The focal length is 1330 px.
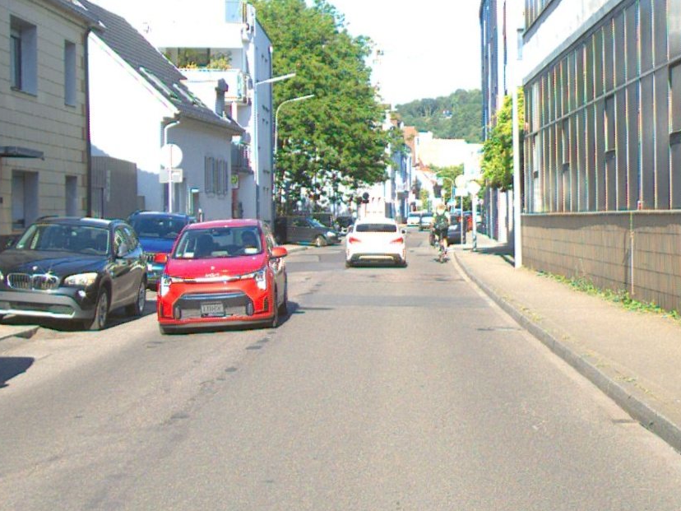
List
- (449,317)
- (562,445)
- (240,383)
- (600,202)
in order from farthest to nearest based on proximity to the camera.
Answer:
(600,202) > (449,317) > (240,383) > (562,445)

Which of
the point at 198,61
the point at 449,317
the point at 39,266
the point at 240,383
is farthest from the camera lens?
the point at 198,61

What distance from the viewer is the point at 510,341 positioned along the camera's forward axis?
16.9 m

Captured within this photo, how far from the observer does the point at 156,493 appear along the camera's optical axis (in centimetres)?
741

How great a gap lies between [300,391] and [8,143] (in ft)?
56.1

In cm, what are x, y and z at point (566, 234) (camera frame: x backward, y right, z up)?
(-2682, 461, 42)

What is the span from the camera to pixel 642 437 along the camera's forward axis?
363 inches

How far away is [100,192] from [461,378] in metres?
25.1

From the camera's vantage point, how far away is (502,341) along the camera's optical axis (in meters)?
16.7

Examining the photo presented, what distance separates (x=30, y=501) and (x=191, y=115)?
121 feet

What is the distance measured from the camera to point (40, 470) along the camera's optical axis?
26.9 feet

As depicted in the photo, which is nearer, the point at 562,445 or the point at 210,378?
the point at 562,445

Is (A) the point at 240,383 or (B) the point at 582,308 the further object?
(B) the point at 582,308

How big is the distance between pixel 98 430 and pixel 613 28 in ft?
46.7

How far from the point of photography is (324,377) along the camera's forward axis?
12.9m

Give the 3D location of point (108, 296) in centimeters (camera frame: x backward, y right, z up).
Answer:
(-2036, -342, -58)

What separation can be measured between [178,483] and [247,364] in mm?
6160

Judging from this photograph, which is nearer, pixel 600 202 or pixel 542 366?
pixel 542 366

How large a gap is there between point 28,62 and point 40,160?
79.1 inches

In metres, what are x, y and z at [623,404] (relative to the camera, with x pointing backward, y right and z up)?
(-10.99, 2.36, -1.19)

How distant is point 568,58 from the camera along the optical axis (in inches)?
1046

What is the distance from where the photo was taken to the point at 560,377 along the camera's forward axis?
42.1 ft

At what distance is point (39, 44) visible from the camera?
2940cm
